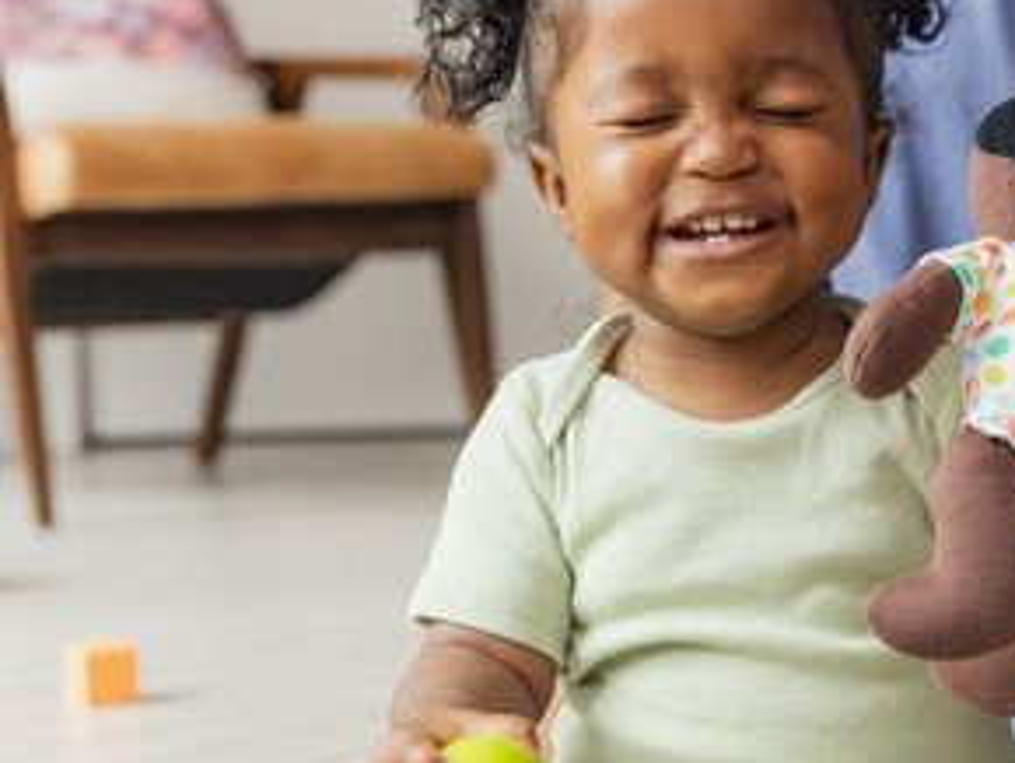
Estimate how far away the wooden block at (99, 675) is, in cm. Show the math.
Edge pixels: (66, 675), (141, 675)
Real span ≈ 4.2 cm
Span in pixels = 141 - 66 = 75 px
Focal length ≈ 4170 px
Distance = focal length × real span / span in pixels = 4170 × 4.2 / 75 = 233.5 cm
